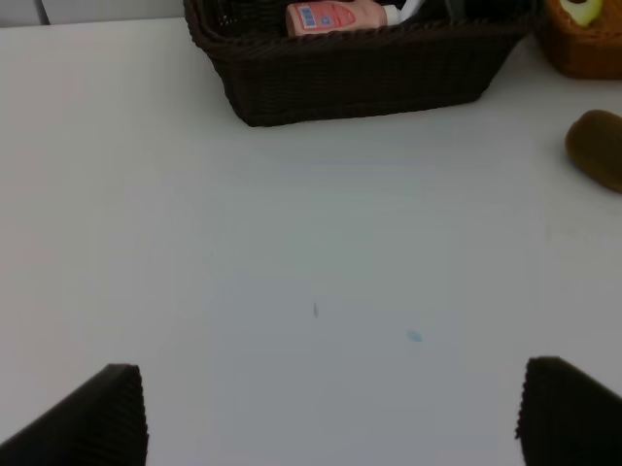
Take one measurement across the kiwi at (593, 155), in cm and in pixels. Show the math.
Real size ≈ 5.9 cm
Edge pixels: (593, 111), (593, 180)
Size in pixels = 180 - 111 = 69 px
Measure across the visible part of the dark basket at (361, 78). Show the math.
Real size ≈ 25.3 cm
Edge pixels: (213, 63), (502, 63)
Size in pixels = 502 - 213 = 289 px
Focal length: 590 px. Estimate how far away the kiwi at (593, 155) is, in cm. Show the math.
Depth = focal length * real size / size in pixels = 590 * 5.9 / 69 = 50.4 cm
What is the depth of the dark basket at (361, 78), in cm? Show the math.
Depth = focal length * real size / size in pixels = 590 * 25.3 / 289 = 51.7 cm
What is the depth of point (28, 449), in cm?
8.8
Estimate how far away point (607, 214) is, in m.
0.50
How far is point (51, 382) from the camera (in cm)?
38.7
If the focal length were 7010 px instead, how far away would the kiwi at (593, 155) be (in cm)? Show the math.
Depth = focal length * real size / size in pixels = 7010 * 5.9 / 69 = 599.4 cm
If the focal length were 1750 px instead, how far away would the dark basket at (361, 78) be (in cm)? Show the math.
Depth = focal length * real size / size in pixels = 1750 * 25.3 / 289 = 153.2 cm
